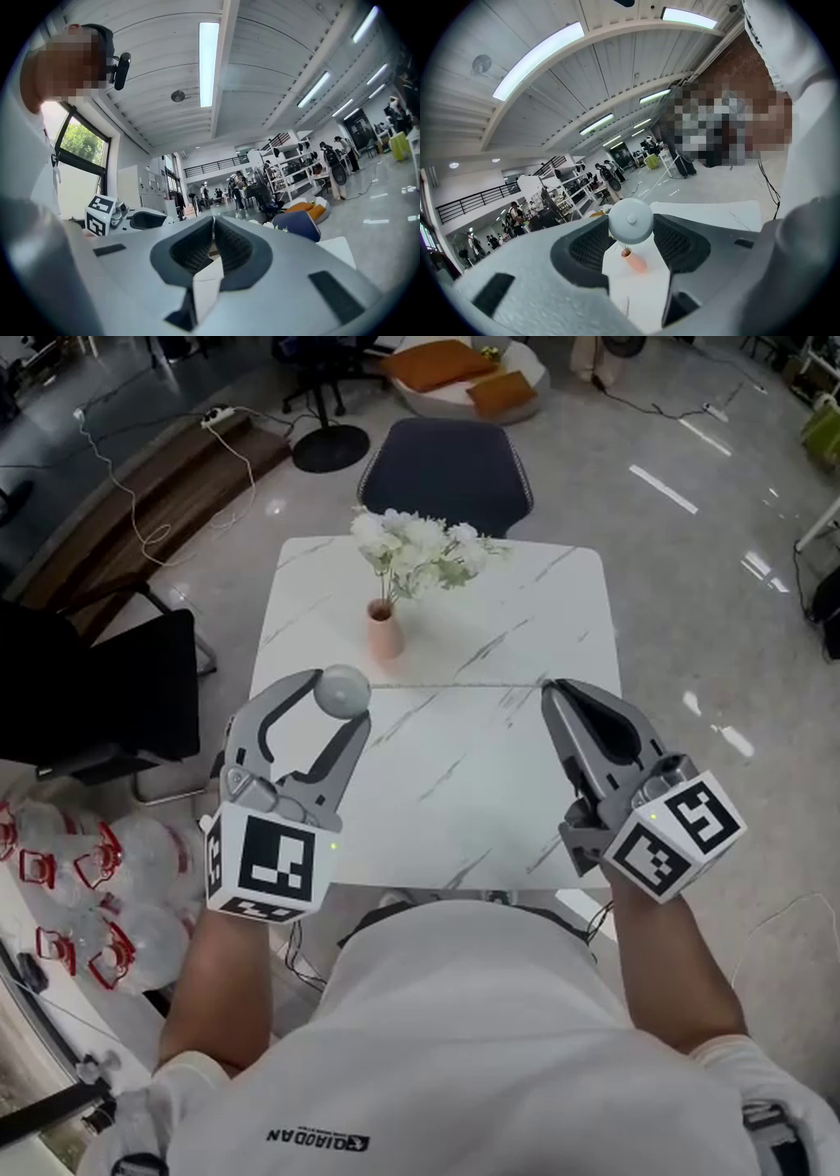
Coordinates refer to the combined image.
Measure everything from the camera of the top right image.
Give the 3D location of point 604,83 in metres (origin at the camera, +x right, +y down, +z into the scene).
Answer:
(-0.563, -1.902, 1.813)

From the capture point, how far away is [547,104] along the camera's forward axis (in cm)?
143.1

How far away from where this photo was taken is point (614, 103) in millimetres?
2569

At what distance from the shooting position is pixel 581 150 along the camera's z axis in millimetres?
4962

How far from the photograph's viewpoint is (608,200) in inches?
145.16

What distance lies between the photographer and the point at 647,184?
11.212 ft

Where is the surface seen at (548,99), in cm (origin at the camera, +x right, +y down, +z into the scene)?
(-151.3, -127.0, 130.9)

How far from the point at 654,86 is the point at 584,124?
8.476ft

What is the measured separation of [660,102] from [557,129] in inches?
181.50

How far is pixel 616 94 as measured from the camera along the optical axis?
2.487 meters

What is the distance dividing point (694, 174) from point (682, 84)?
133.81 inches

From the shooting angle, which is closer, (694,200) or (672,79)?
(694,200)

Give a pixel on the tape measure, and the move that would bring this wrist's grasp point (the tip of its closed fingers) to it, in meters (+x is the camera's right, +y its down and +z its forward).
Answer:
(630,221), offset (-0.007, -0.001, -0.023)

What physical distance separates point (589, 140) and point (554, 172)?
2706 mm

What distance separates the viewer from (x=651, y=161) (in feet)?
15.540

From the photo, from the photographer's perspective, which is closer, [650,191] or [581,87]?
[581,87]

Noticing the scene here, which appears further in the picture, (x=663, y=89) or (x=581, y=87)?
(x=663, y=89)

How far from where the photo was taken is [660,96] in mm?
3812
